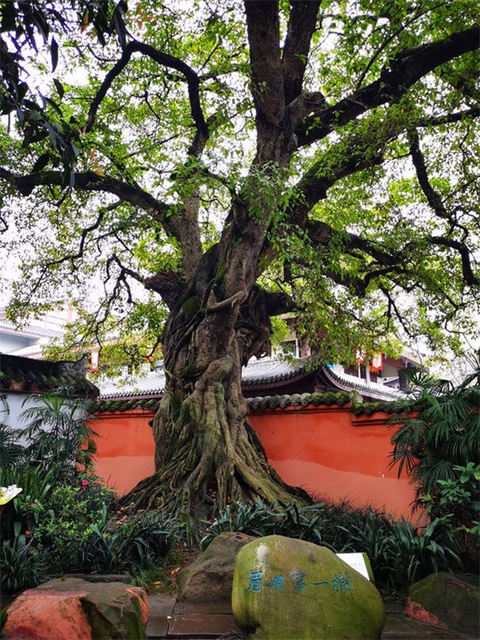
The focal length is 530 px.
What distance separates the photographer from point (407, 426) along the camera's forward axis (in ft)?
17.7

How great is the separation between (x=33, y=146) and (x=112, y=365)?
23.4 ft

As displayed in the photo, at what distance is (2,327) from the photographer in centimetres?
2155

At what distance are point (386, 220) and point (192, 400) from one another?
520 centimetres

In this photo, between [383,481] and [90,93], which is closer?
[383,481]

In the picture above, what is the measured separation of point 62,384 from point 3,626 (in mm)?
6597

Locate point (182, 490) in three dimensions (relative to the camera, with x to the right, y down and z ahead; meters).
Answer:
(-0.68, 2.04, 6.36)

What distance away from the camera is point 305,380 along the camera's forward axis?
1280cm

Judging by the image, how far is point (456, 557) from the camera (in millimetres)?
4562

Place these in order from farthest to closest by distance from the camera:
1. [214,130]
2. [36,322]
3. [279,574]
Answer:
1. [36,322]
2. [214,130]
3. [279,574]

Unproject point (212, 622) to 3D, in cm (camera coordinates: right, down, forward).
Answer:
(-20, 225, 396)

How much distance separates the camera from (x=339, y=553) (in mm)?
4703

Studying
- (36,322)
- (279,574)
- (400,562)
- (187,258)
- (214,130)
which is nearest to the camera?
(279,574)

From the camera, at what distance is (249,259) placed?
756 centimetres

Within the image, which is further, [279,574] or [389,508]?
[389,508]

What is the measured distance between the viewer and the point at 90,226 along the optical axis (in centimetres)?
1068

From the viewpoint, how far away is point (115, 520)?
6.14 meters

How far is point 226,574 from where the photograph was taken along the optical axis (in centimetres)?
441

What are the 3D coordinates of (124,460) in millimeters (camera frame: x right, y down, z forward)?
(-2113, 2567, 9703)

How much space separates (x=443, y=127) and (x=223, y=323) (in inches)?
177

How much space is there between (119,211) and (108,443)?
4397 millimetres

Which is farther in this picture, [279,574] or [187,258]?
[187,258]

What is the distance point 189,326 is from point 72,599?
5215 millimetres
